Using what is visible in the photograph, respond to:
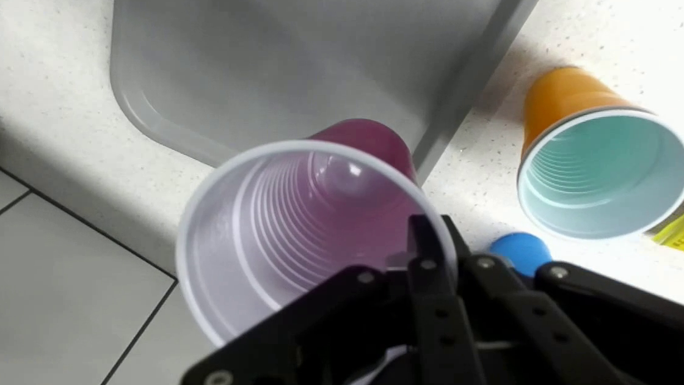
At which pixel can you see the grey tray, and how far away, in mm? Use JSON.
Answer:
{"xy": [297, 62], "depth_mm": 387}

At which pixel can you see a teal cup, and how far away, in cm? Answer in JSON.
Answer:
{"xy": [609, 172], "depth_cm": 31.5}

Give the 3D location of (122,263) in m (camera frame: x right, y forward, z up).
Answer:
(-0.274, 0.563, -0.089)

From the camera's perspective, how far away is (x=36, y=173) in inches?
21.08

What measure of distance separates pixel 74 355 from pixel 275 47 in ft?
1.232

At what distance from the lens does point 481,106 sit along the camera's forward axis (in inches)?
14.59

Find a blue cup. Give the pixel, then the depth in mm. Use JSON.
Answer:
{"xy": [520, 252], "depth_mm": 410}

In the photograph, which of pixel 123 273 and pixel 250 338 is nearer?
pixel 250 338

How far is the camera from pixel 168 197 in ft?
1.659

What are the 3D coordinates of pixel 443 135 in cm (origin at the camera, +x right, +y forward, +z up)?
(8.9, 39.0, 4.9)

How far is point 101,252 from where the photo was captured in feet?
1.826

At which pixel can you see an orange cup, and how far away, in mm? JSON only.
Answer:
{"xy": [566, 95], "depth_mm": 287}

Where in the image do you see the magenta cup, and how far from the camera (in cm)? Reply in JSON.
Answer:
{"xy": [316, 227], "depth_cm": 23.1}

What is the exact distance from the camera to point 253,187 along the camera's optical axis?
0.197m

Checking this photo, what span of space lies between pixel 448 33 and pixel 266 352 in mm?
314

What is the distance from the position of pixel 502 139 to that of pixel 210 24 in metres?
0.268

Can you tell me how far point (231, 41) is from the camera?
392 millimetres

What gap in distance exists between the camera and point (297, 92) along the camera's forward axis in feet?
1.316

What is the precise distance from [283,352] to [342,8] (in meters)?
0.318

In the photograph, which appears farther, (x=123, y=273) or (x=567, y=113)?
(x=123, y=273)

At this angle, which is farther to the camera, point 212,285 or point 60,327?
point 60,327

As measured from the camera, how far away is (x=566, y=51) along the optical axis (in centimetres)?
33.6
